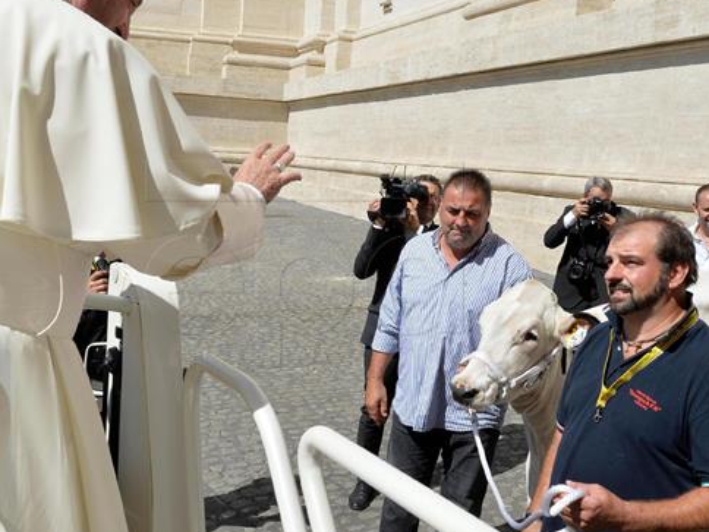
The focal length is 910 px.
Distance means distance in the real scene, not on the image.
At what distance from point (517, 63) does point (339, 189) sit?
6717 mm

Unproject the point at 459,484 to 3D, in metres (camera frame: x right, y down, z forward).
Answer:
(0.39, 0.83, 3.49)

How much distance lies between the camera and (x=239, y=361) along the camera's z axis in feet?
21.8

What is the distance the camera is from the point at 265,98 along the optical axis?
71.7 feet

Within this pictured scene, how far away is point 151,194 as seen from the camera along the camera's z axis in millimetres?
1885

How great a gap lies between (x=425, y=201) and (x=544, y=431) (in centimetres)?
166

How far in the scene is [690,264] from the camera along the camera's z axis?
95.0 inches

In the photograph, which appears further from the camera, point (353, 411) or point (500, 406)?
point (353, 411)

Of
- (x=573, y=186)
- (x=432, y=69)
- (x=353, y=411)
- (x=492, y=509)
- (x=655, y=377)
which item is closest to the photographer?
(x=655, y=377)

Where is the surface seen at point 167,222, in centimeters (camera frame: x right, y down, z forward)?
(-39, -9, 189)

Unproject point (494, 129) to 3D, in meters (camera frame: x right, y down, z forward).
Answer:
(1.91, -1.87, 12.65)

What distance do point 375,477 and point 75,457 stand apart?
0.67m

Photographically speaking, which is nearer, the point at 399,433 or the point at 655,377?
the point at 655,377

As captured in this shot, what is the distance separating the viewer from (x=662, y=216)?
2.52 meters

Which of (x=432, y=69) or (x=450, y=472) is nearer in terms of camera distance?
(x=450, y=472)

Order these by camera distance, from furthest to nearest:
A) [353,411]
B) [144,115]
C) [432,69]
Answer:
1. [432,69]
2. [353,411]
3. [144,115]

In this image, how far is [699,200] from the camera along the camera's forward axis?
5.56 meters

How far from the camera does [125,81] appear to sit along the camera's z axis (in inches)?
73.8

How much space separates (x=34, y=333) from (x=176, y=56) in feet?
70.9

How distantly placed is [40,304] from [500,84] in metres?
11.2

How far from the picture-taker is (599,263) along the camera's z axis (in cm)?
547

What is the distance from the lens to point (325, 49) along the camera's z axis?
2140 centimetres

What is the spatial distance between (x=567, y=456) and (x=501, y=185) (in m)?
9.86
